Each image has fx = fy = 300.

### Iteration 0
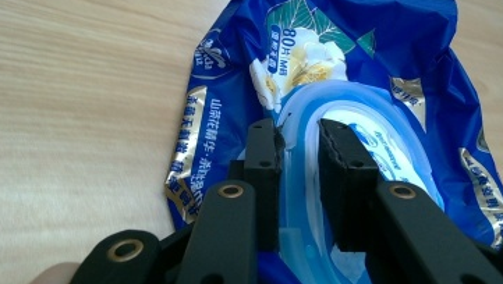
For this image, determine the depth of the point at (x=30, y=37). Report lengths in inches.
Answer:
4.8

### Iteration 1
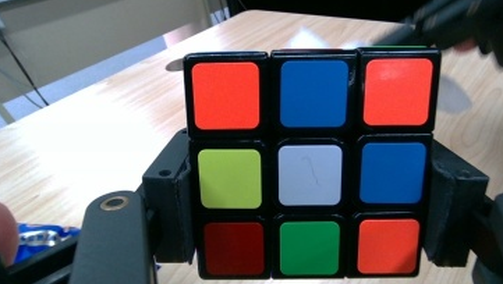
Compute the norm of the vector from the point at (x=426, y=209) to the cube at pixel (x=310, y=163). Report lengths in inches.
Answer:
1.3
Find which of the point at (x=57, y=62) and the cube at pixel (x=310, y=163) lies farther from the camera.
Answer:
point at (x=57, y=62)

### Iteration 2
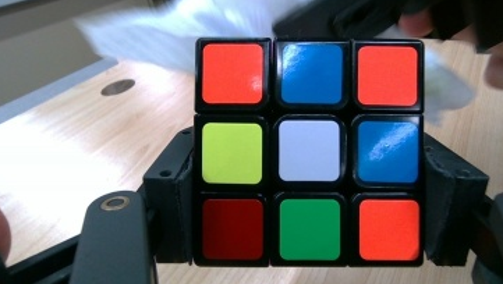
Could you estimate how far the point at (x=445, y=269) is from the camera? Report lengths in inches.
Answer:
6.4
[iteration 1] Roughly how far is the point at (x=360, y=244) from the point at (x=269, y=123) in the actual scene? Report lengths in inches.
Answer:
1.6

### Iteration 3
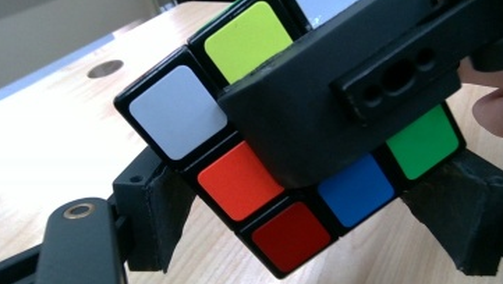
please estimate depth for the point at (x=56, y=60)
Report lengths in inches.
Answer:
57.2

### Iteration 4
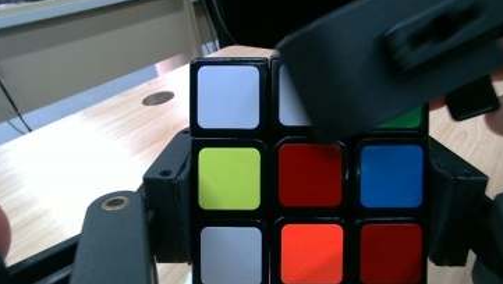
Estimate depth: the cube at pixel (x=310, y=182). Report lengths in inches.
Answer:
3.0
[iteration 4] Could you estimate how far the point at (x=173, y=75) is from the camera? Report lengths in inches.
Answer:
21.5
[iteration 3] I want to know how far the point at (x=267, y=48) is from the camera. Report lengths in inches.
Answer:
2.5
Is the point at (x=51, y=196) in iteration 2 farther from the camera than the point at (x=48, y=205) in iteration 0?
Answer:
yep
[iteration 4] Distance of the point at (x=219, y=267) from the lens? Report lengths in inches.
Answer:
3.2
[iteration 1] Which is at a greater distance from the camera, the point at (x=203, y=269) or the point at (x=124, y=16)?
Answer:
point at (x=124, y=16)
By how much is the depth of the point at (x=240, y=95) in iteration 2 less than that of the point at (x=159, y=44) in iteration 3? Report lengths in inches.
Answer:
14.6
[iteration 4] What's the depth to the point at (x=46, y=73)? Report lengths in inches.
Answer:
54.4
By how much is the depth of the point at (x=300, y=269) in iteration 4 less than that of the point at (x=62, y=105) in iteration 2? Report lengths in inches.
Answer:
13.8
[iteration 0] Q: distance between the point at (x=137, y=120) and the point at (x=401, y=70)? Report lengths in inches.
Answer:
5.3
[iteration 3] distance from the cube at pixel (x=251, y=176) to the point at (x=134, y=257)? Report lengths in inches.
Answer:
1.4
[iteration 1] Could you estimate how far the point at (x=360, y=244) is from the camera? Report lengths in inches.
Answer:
3.1
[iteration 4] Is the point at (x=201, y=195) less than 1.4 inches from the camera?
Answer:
nope
